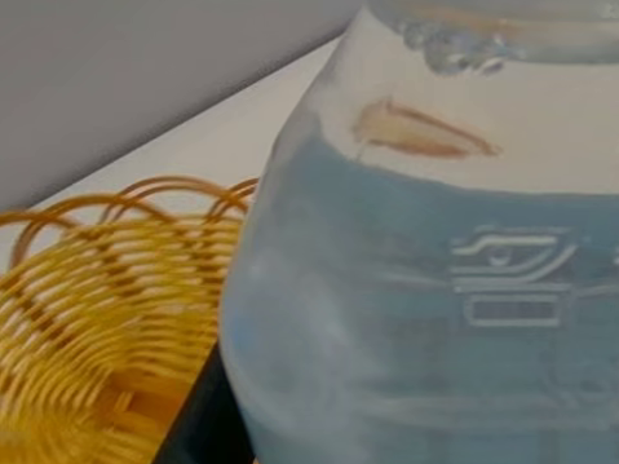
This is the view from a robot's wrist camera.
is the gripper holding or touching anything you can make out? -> can't tell for sure
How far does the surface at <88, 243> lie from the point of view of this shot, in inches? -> 11.6in.
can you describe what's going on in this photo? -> a big, clear rounded container with raised markings fills the right side, very close to the camera. behind it on the left is a yellow woven basket with a looped rim, sitting on a pale surface. there's a plain grey area in the top left and something dark at the bottom.
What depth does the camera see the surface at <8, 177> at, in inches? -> 14.8in.
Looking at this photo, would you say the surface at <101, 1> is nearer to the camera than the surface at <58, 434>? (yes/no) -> No.
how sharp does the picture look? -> a bit soft and blurry
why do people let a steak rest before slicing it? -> resting helps the meat hold on to its juices so less runs out when you cut it.
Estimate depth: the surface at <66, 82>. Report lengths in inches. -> 14.5in.
